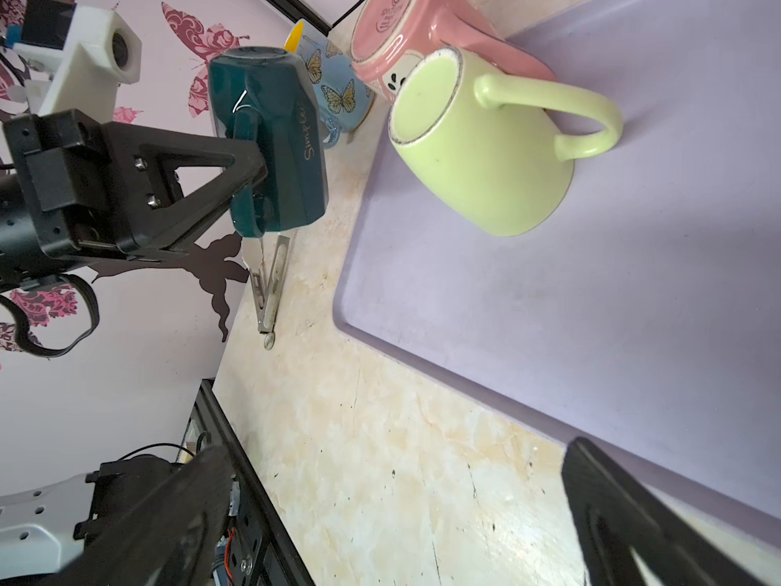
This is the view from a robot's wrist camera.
**Question:** To stop the light green mug at (476, 137) from being pushed sideways into the dark green mug at (263, 101), which side of the light green mug at (476, 137) should a stopper go on, left or right, as the camera sees it?
A. left
B. right
**Answer:** A.

**Question:** To make the dark green mug at (263, 101) bump the light green mug at (476, 137) by a sideways shove, should the shove go leftward or rightward, as the camera sees it?
A. rightward
B. leftward
**Answer:** A.

**Question:** If the robot grabbed at the view's centre and missed the tray at (686, 324), on which side of the tray at (686, 324) did that attempt land, right or left?
A. right
B. left
**Answer:** B.

